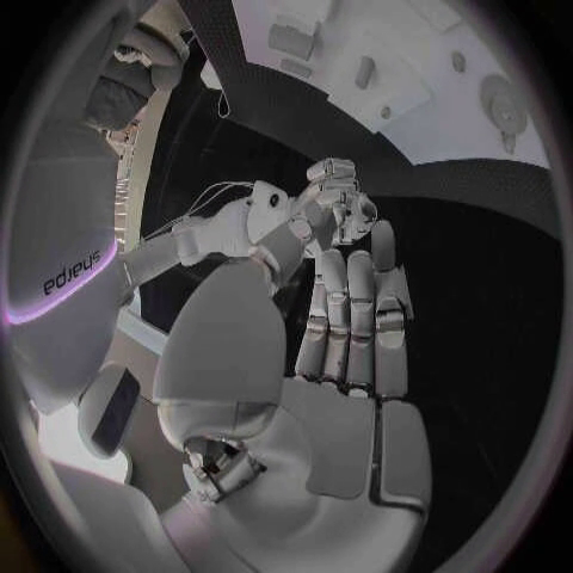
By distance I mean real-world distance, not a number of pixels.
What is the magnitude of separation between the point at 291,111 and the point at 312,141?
14.1cm

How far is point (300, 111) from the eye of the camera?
0.32 meters

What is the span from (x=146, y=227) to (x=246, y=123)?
3.957 feet

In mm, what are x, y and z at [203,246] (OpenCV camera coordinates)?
(-215, -83, 375)

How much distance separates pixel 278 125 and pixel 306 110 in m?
0.16

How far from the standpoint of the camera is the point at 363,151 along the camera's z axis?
1.174 feet

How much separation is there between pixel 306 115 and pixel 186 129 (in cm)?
118.4

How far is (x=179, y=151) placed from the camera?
946mm

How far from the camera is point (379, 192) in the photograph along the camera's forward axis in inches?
21.59

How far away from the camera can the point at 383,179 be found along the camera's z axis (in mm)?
435

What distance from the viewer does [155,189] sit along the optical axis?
1.01 metres

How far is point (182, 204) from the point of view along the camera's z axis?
3.426 feet

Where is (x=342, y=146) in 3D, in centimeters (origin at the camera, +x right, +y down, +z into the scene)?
(15.9, -33.3, 39.3)

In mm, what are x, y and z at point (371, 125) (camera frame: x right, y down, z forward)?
(155, -240, 218)

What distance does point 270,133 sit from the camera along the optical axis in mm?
500

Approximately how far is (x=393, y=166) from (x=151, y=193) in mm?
1673

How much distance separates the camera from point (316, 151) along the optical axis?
0.50 metres

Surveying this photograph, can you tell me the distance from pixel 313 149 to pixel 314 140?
7.4 centimetres
